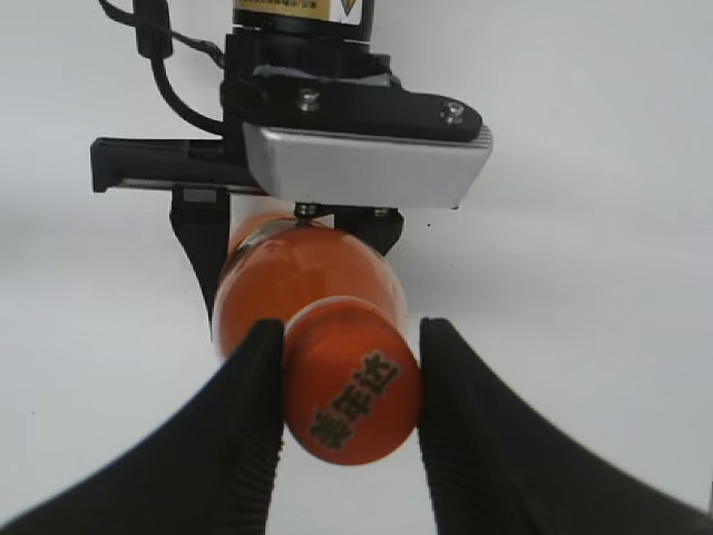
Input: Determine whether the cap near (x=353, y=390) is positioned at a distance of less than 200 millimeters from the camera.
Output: yep
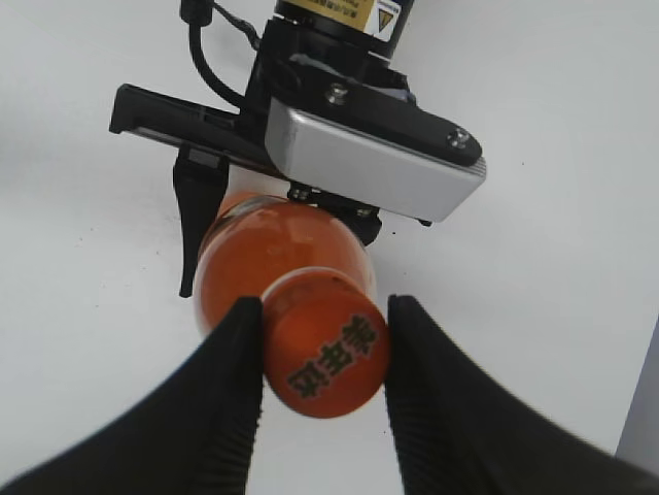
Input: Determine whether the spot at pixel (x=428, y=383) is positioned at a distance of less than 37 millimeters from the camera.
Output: nope
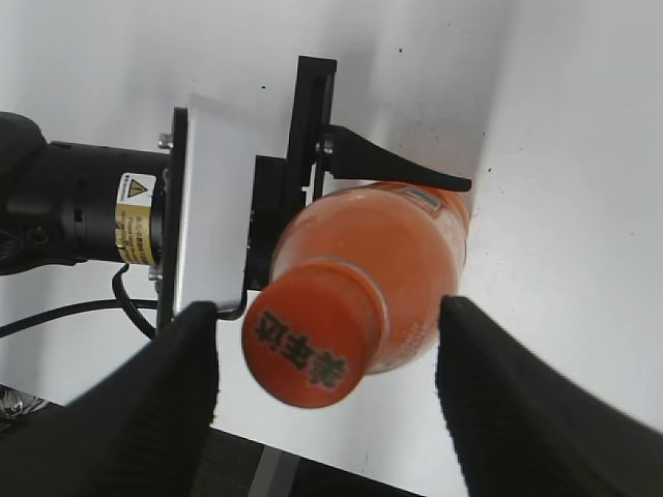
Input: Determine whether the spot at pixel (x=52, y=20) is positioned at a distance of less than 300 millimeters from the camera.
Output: nope
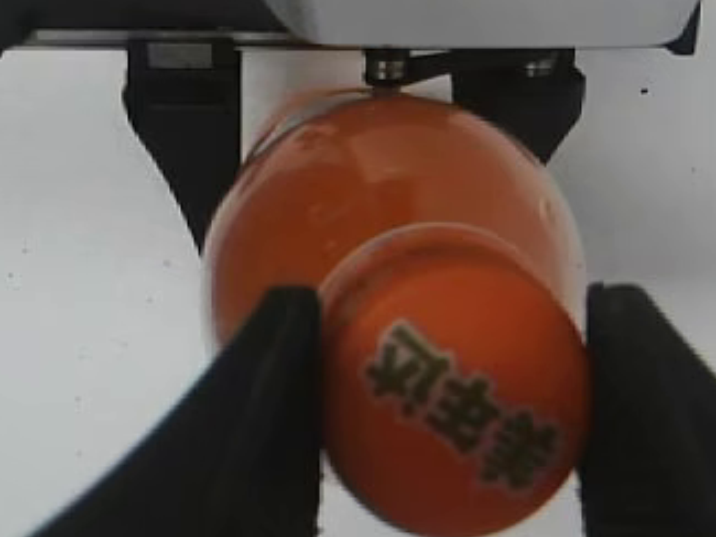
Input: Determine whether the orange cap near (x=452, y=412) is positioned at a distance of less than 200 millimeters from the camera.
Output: yep
